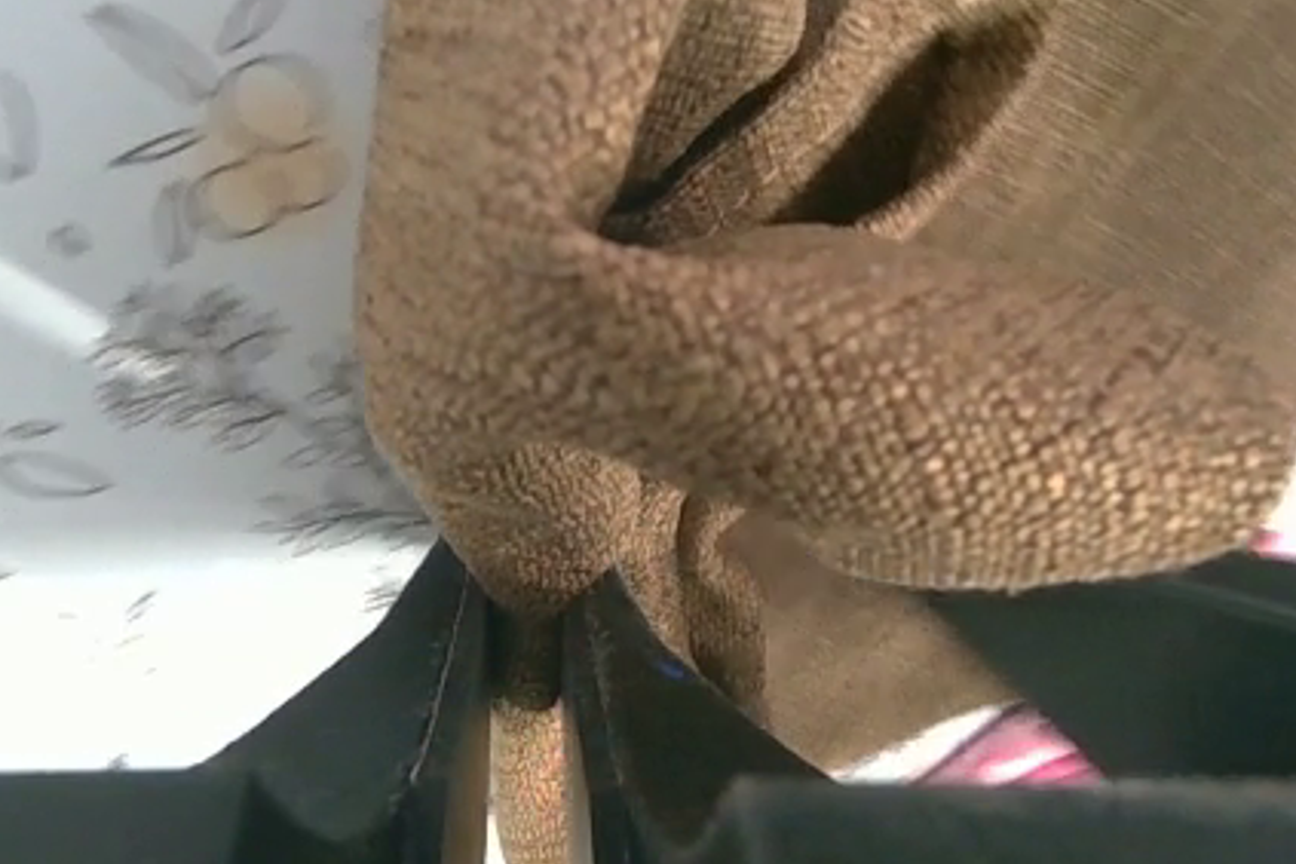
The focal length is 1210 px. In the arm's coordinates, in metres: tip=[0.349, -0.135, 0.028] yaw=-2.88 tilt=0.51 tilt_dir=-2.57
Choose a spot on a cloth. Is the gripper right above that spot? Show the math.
Cloth: pixel (945, 105)
Going straight down, the gripper lands at: (489, 514)
Offset right in the picture: about 0.053 m
Offset up in the picture: about 0.050 m
Picture right, in the arm's axes = (cos(yaw), sin(yaw)) = (cos(-2.88), sin(-2.88)) = (-0.966, -0.259)
Picture up, in the arm's axes = (-sin(yaw), cos(yaw)) = (0.259, -0.966)
Move = offset right * picture right + offset up * picture up = 0.053 * (-0.966, -0.259) + 0.050 * (0.259, -0.966) = (-0.038, -0.062) m
Target = tip + move = (0.349, -0.135) + (-0.038, -0.062) = (0.311, -0.197) m
Distance to move = sqrt((-0.038)^2 + (-0.062)^2) = 0.073 m
Lined up (within 0.02 m)? 0.073 >= 0.02, so no
